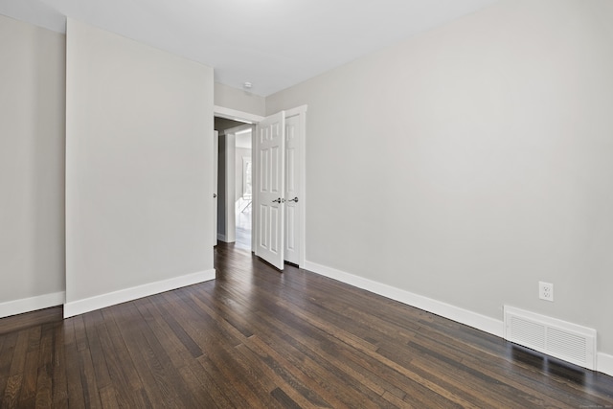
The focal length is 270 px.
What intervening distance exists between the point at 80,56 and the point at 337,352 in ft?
10.5

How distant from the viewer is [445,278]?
2373 millimetres

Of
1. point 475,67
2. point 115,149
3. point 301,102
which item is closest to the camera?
point 475,67

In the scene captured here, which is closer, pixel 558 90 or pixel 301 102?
pixel 558 90

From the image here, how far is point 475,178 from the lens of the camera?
219 centimetres

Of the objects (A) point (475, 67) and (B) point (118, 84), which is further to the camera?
(B) point (118, 84)

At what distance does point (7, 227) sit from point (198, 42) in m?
2.35

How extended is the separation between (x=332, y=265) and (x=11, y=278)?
9.92 feet

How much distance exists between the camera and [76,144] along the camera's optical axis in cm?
237

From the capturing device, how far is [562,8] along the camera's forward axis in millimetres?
1781

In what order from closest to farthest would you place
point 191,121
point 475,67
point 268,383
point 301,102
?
1. point 268,383
2. point 475,67
3. point 191,121
4. point 301,102

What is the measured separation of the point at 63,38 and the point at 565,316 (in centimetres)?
467

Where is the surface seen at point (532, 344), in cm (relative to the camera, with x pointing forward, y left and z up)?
(191, -158, -98)

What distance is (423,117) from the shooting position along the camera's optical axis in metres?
2.49

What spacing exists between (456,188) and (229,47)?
2.55m

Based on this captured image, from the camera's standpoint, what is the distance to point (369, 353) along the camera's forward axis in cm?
183

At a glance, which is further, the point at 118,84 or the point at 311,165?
the point at 311,165

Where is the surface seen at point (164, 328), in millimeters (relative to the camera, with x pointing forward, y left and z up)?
(2146, 1119, -972)

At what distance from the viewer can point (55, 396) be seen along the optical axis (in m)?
1.45

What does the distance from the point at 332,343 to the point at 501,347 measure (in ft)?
3.90

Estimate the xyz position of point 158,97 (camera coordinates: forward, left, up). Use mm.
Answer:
(2830, 1535, 1113)

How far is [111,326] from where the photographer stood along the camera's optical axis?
2.17 metres

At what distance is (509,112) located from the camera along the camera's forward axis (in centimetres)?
201
